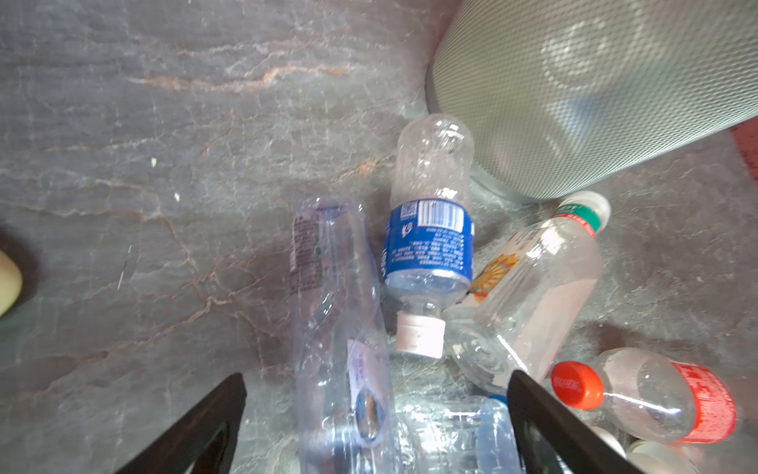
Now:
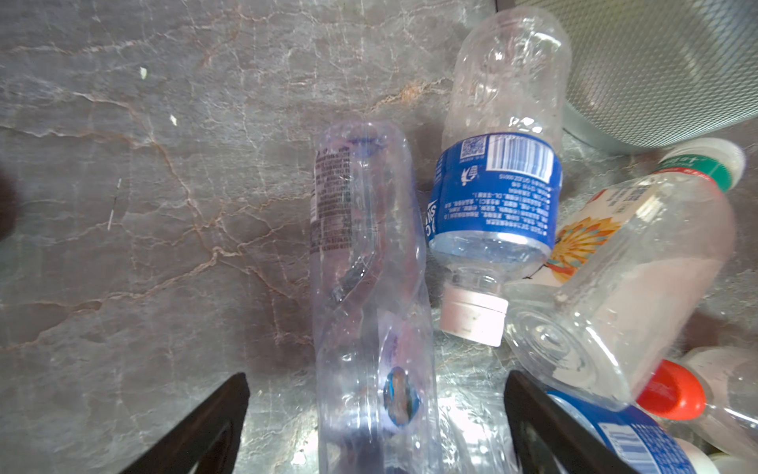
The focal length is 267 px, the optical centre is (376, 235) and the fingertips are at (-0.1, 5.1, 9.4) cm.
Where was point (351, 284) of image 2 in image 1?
[322, 318]
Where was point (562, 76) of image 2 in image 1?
[467, 158]
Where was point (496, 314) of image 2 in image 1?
[435, 331]
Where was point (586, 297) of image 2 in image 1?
[496, 313]
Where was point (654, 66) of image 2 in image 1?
[534, 147]
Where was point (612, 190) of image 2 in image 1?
[520, 232]
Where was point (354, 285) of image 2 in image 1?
[325, 318]
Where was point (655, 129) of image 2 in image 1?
[546, 186]
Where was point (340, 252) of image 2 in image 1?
[314, 292]
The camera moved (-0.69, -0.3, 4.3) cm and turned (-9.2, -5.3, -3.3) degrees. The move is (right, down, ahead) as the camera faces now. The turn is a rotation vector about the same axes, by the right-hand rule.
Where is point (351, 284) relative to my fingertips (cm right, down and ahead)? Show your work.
Same point in image 1: (322, 318)
Lens distortion: small, but non-square pixels can throw off triangulation
Depth ≈ 10.6 cm
Right of the camera = (x - centre x) × depth / focal length = (351 - 376) × 10.6 / 267 = -1.0 cm
Down from the camera = (y - centre y) × depth / focal length = (284 - 235) × 10.6 / 267 = 1.9 cm
From the fingertips = (right, down, depth) - fingertips = (-1.0, 1.9, 10.6) - (-0.1, 5.1, 9.4) = (-0.9, -3.2, 1.2) cm
Between the fingers? no
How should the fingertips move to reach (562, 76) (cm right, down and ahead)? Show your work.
Same point in image 1: (467, 158)
Lens distortion: small
With the camera's turn undone = (467, 158) rotated by (9.2, 5.3, 3.3) degrees = (508, 112)
Disparity in x = 508 - 562 = -54 px
Pixels from centre = 508 - 376 = 132 px
Depth = (focal length × move right - pixels from centre × move ahead) / disparity = (267 × (-0.69) - 132 × 4.3) / (-54) = (-184.23 - 567.6) / (-54) = -751.83 / (-54) = 13.9 cm
Right of the camera ≈ 9.8 cm
Down from the camera ≈ -7.8 cm
From the fingertips = (right, down, depth) - fingertips = (9.8, -7.8, 13.9) - (-0.1, 5.1, 9.4) = (9.9, -12.9, 4.5) cm
Between the fingers? no
